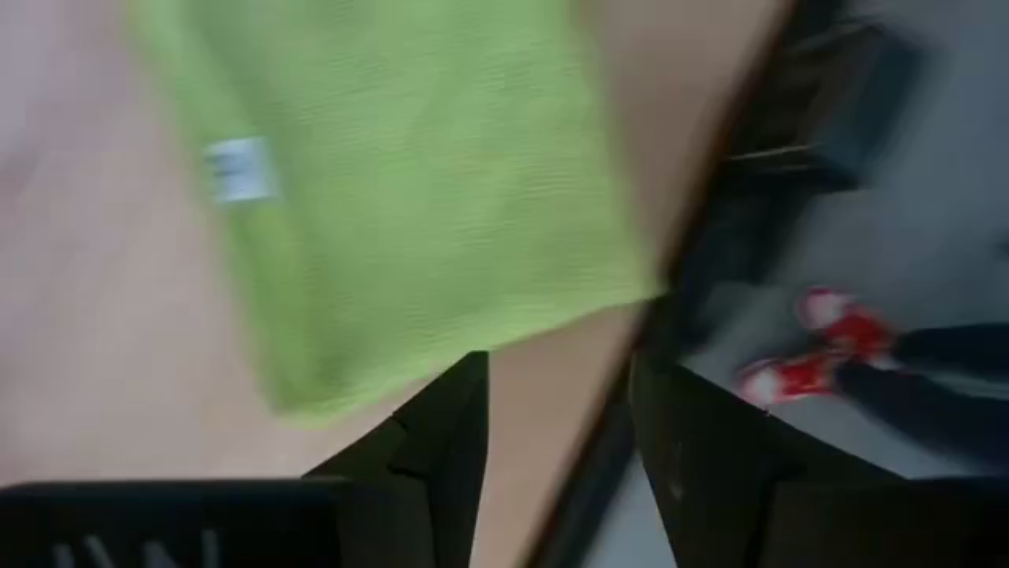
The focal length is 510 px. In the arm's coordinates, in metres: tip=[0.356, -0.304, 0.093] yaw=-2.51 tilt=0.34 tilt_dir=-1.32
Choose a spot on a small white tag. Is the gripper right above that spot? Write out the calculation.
Small white tag: pixel (237, 156)
Going straight down, the gripper lands at: (505, 328)
Error right in the image ≈ -0.100 m
Error up in the image ≈ 0.066 m
Image right, in the arm's axes = (cos(yaw), sin(yaw)) = (cos(-2.51), sin(-2.51)) = (-0.807, -0.590)
Image up, in the arm's axes = (-sin(yaw), cos(yaw)) = (0.590, -0.807)
Move = error right * image right + error up * image up = -0.100 * (-0.807, -0.590) + 0.066 * (0.590, -0.807) = (0.120, 0.006) m
Target = tip + move = (0.356, -0.304) + (0.120, 0.006) = (0.476, -0.298) m
Distance to move = sqrt(0.120^2 + 0.006^2) = 0.120 m
Lined up (within 0.02 m)? 0.120 >= 0.02, so no
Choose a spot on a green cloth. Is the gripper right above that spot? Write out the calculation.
Green cloth: pixel (439, 239)
Going straight down, the gripper lands at: (505, 328)
Error right in the image ≈ -0.026 m
Error up in the image ≈ 0.035 m
Image right, in the arm's axes = (cos(yaw), sin(yaw)) = (cos(-2.51), sin(-2.51)) = (-0.807, -0.590)
Image up, in the arm's axes = (-sin(yaw), cos(yaw)) = (0.590, -0.807)
Move = error right * image right + error up * image up = -0.026 * (-0.807, -0.590) + 0.035 * (0.590, -0.807) = (0.042, -0.013) m
Target = tip + move = (0.356, -0.304) + (0.042, -0.013) = (0.398, -0.317) m
Distance to move = sqrt(0.042^2 + (-0.013)^2) = 0.044 m
Lined up (within 0.02 m)? 0.044 >= 0.02, so no
